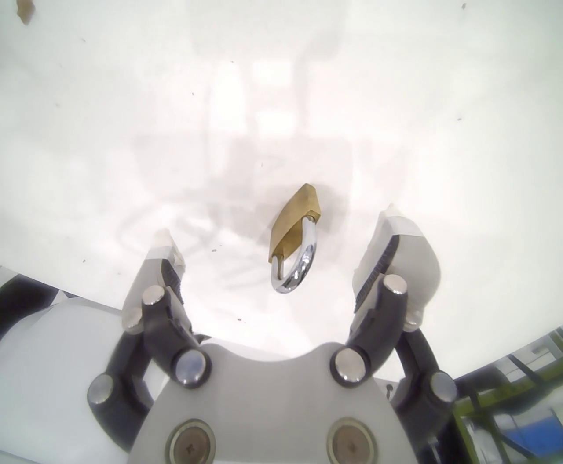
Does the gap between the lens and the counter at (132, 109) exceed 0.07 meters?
yes
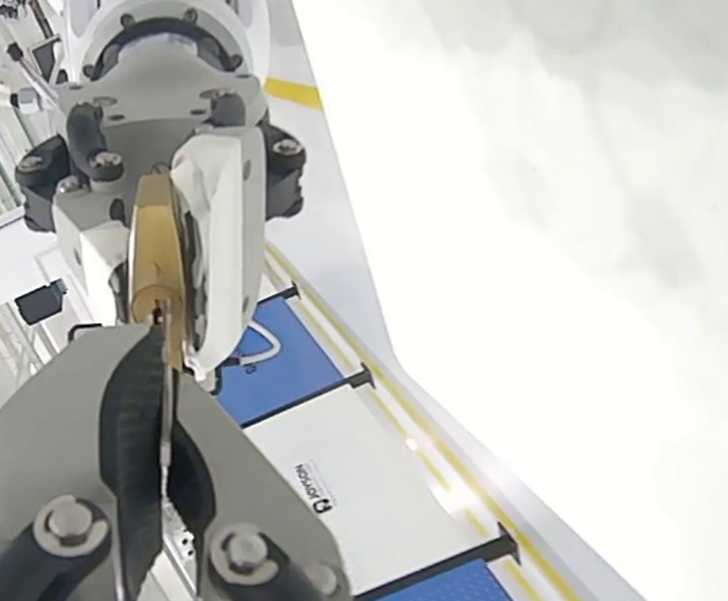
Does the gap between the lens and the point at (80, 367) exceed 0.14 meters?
no
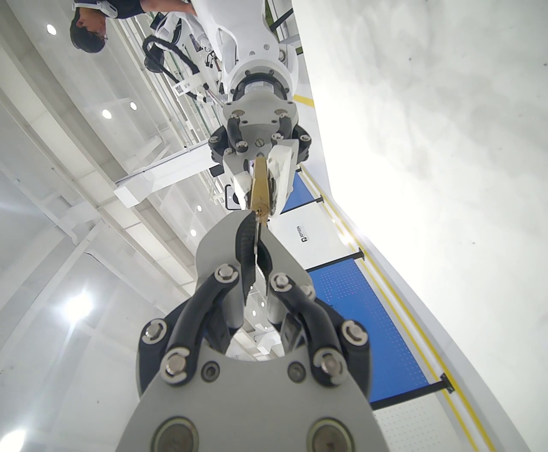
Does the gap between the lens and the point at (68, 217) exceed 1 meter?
yes
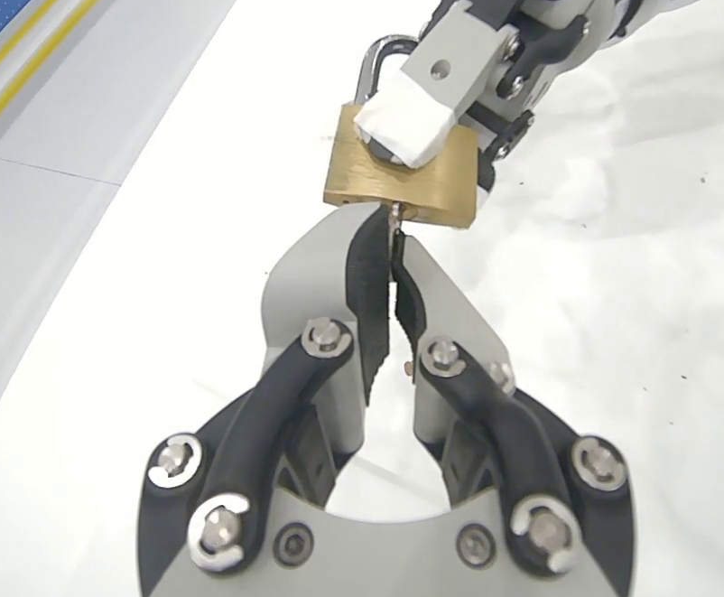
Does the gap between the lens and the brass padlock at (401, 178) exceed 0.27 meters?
no
